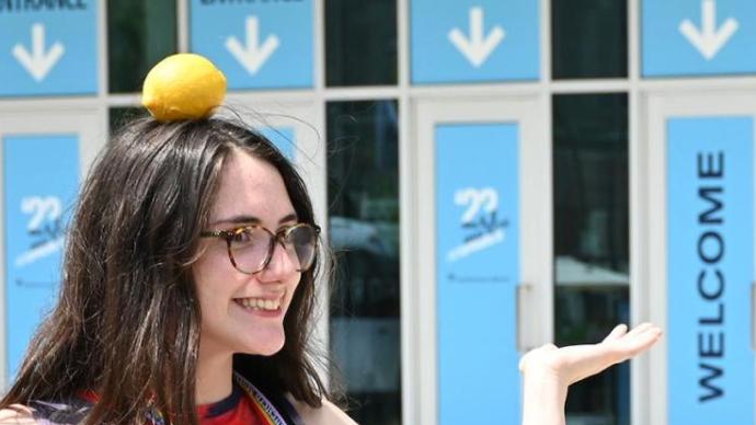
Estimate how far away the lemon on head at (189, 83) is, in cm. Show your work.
Endpoints: (141, 88), (227, 88)
Physical size ≈ 10.9 cm
Size in the image = 227 - 141 = 86 px
Focal length ≈ 2330 px
Depth = focal length × physical size / size in the image = 2330 × 10.9 / 86 = 295.3 cm
